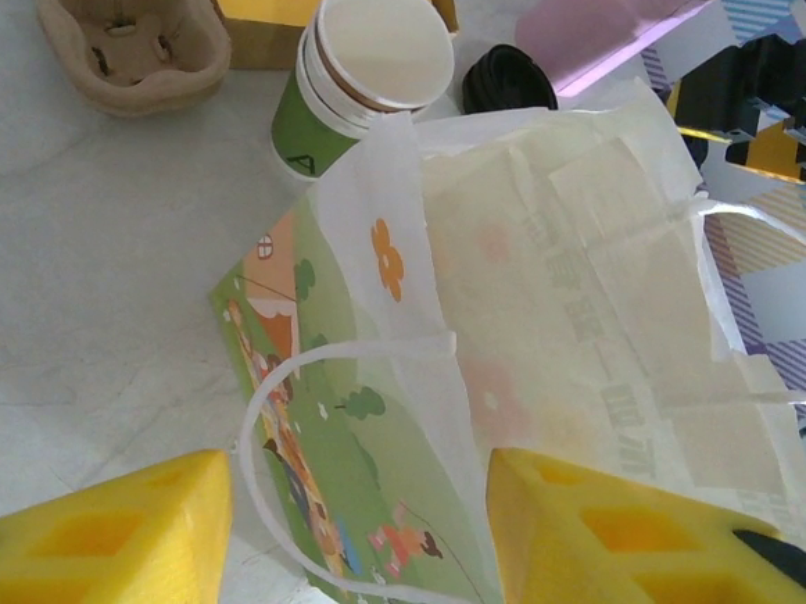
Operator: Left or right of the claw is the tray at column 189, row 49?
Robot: left
